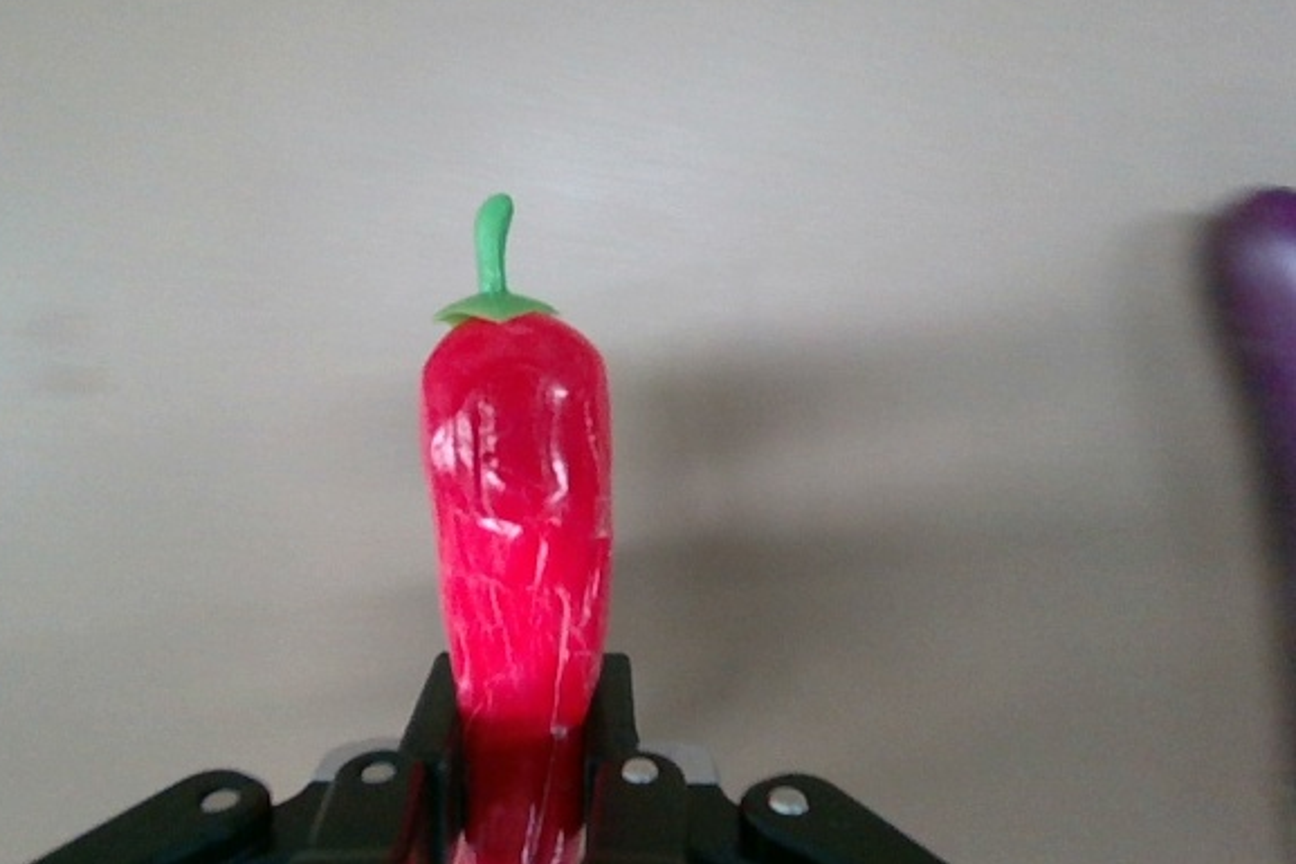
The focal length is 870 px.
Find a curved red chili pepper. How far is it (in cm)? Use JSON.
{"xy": [515, 382], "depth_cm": 12.1}
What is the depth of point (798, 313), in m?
0.263
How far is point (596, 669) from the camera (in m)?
0.132
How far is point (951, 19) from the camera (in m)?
0.249
